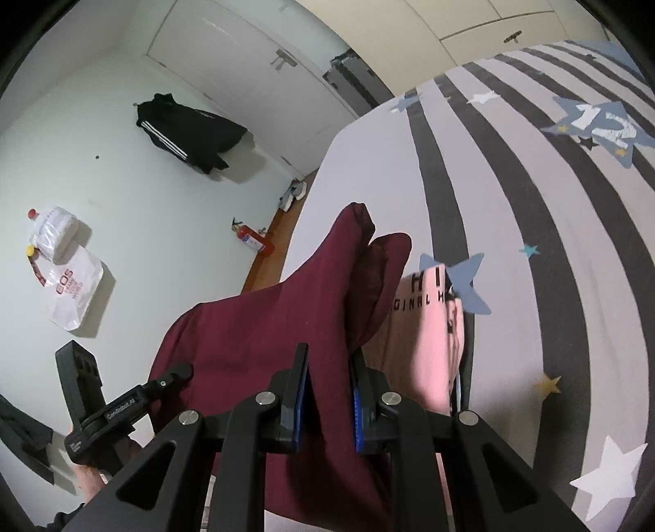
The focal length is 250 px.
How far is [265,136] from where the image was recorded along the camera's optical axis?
1957 millimetres

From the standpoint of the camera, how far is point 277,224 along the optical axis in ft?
6.79

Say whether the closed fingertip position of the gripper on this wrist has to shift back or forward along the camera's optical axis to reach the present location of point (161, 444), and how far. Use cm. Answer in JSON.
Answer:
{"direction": "back", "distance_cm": 7.9}

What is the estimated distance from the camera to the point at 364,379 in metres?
0.09

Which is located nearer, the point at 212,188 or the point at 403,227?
the point at 403,227

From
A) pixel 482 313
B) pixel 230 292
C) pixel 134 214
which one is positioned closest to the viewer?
pixel 482 313

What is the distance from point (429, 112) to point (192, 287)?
1560 millimetres

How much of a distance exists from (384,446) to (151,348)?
61.40 inches

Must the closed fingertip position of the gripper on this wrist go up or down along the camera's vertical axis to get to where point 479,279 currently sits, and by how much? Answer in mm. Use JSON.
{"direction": "up", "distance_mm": 40}

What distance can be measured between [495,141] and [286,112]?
198.0 cm

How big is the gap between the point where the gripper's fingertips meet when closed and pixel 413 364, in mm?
59

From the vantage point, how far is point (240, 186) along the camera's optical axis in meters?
1.88

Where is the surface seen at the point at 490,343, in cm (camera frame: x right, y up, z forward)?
(13.0, -4.9, 16.8)

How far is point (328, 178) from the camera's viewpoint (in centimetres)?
56.9

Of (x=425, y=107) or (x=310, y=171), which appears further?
(x=310, y=171)

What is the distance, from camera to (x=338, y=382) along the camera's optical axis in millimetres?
97

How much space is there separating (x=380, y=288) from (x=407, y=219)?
212mm

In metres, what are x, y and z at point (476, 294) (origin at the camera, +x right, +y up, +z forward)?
(0.132, -0.010, 0.198)

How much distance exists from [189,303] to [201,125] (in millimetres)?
1347

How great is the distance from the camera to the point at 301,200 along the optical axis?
202.4 centimetres

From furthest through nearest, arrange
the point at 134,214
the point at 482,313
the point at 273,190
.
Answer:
the point at 273,190 > the point at 134,214 > the point at 482,313

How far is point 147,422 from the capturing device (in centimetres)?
101.2

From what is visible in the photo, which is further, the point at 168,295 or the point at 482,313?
the point at 168,295

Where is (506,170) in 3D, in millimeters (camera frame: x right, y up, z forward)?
(215, 137, 226)

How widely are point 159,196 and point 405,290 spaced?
70.34 inches

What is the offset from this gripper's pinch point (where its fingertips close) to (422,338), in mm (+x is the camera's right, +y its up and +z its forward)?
(61, 0, 25)

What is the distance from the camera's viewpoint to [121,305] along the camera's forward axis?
3.544ft
